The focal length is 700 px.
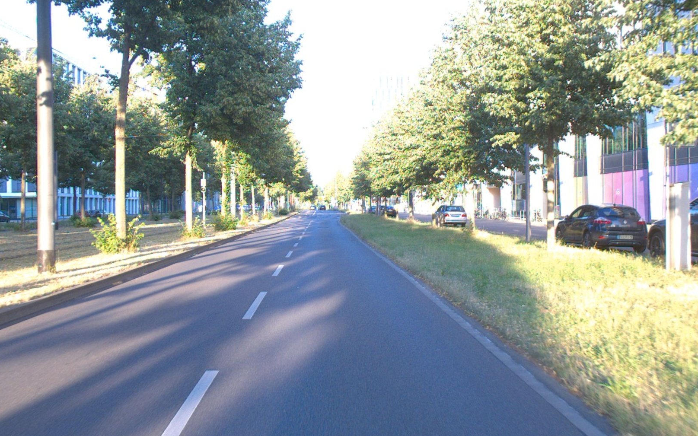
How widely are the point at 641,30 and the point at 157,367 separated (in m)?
8.99

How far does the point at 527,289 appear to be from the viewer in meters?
11.4

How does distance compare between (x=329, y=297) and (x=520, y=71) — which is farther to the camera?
(x=520, y=71)

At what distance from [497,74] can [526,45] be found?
3.33 ft

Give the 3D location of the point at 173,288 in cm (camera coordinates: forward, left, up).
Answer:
(1280, 322, -123)

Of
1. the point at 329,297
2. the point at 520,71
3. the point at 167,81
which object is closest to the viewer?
the point at 329,297

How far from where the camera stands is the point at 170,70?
27799 mm

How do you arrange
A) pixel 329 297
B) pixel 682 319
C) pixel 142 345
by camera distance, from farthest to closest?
pixel 329 297, pixel 682 319, pixel 142 345

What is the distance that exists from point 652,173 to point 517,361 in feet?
125

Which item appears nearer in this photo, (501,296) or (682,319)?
(682,319)

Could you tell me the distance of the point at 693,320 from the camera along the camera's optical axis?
849 cm

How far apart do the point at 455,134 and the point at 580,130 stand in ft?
30.2

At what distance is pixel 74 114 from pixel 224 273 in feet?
97.8

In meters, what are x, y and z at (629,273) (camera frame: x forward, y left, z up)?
(13.14, -5.24, -0.99)

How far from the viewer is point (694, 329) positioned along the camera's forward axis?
26.0ft

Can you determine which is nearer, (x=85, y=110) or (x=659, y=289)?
(x=659, y=289)

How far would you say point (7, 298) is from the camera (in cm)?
979

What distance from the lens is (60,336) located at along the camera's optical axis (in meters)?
8.05

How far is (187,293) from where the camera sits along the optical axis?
1222 centimetres

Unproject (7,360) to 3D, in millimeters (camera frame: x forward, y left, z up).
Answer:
(6804, 3339, -1332)

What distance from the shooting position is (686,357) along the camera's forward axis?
634 centimetres

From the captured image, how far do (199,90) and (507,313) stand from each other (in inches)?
831

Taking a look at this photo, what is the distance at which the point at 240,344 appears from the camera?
768 centimetres
